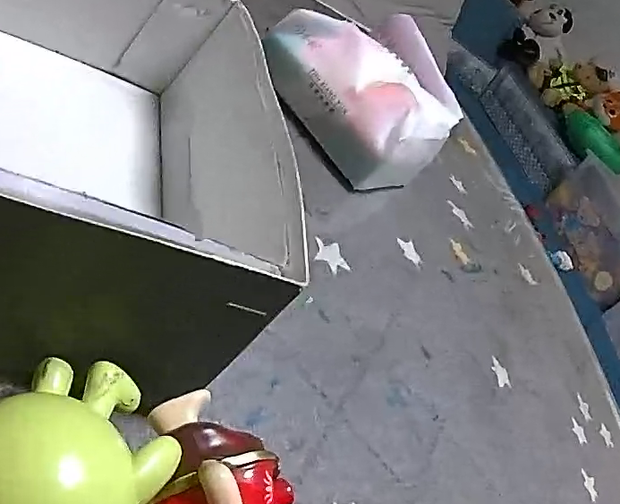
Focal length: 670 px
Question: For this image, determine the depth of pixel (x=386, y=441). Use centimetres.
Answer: 28.8 centimetres

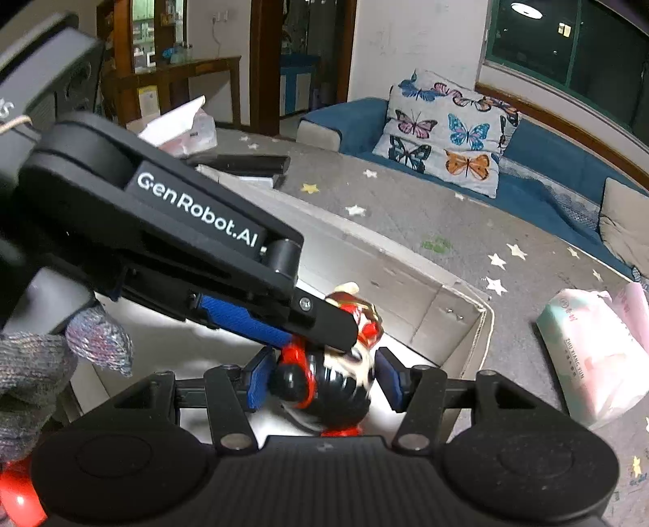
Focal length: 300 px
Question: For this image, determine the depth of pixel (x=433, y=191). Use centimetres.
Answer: 40.9 centimetres

